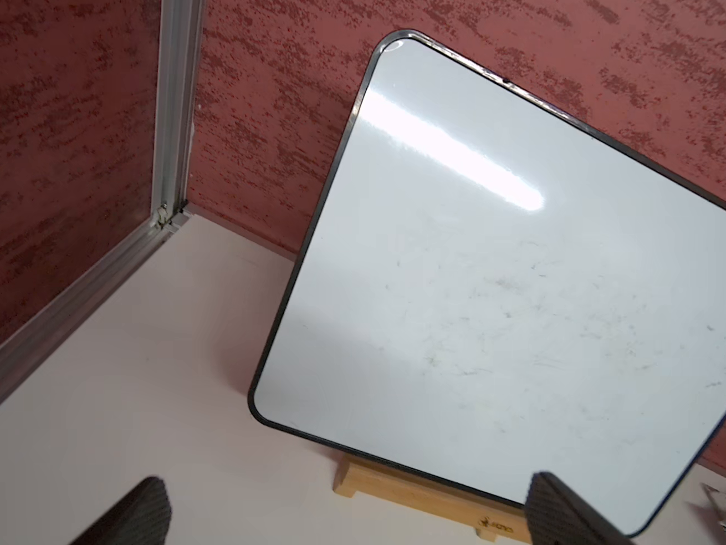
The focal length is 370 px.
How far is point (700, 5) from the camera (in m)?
0.333
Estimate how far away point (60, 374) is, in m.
0.324
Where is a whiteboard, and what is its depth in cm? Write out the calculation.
Position in the image: (533, 295)
Endpoints: (430, 479), (613, 138)
Size in the image = √((613 − 430)² + (479 − 138)²) = 387 px
Actual size ≈ 29.7 cm
Distance = focal length × actual size / size in the image = 370 × 29.7 / 387 = 28.4 cm
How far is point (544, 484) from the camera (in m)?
0.088
